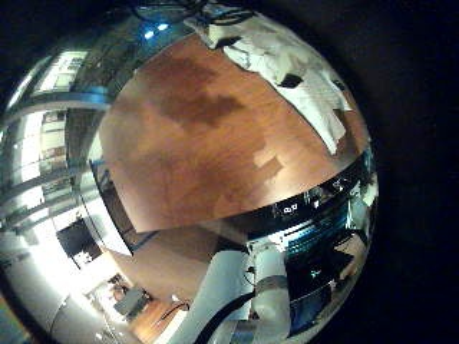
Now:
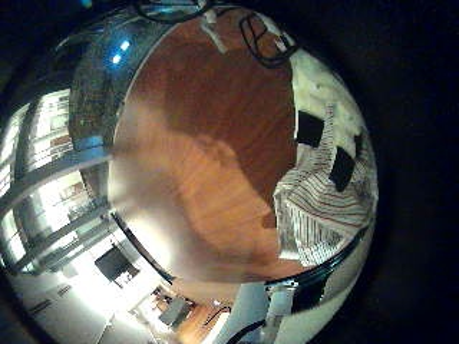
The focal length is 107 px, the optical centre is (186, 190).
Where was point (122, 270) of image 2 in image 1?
[83, 248]
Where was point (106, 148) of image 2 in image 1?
[109, 99]
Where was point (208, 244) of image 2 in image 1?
[199, 145]
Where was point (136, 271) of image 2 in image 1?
[97, 254]
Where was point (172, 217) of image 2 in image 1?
[170, 120]
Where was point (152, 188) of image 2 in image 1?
[161, 97]
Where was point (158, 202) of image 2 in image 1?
[160, 109]
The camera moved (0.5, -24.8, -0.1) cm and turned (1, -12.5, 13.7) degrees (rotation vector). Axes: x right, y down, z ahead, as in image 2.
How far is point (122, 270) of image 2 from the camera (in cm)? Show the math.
Same point in image 1: (83, 248)
Lens distortion: too large to triangulate
Estimated depth ~ 374.2 cm
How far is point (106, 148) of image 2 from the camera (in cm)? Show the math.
Same point in image 1: (109, 99)
Lens distortion: too large to triangulate
Estimated depth ~ 77.4 cm
